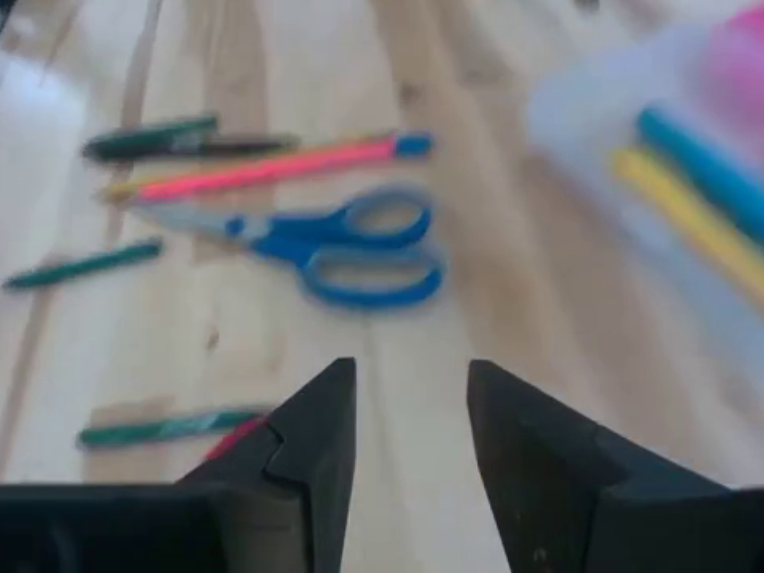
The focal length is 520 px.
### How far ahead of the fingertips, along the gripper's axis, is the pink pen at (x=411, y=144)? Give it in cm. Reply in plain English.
Along the tool axis, the pink pen at (x=411, y=144) sits beyond the tool tip by 22.4cm.

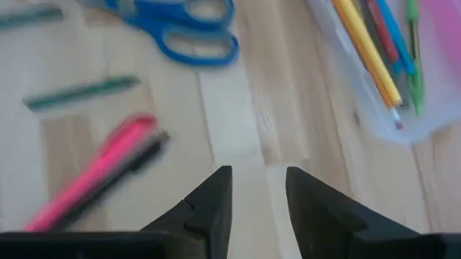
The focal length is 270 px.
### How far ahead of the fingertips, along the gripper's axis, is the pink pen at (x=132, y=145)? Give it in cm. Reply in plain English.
Along the tool axis, the pink pen at (x=132, y=145) sits beyond the tool tip by 11.1cm.

